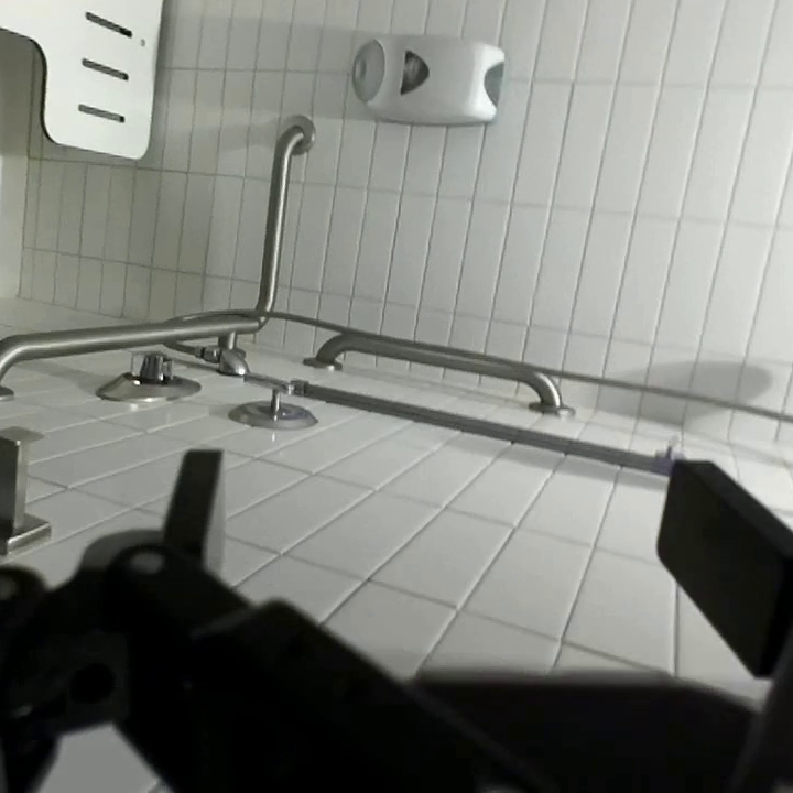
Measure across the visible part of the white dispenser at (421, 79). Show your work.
True span: about 26.6 cm
Edge pixels: (352, 79), (501, 79)
Span in the image = 501 - 352 = 149 px
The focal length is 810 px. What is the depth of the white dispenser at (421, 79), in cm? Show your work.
Depth = focal length * true span / span in the image = 810 * 26.6 / 149 = 144.6 cm
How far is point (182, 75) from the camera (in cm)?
170.8
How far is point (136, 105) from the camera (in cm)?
169.7
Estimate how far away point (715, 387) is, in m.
1.308
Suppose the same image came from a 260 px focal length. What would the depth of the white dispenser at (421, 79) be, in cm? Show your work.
Depth = focal length * true span / span in the image = 260 * 26.6 / 149 = 46.4 cm
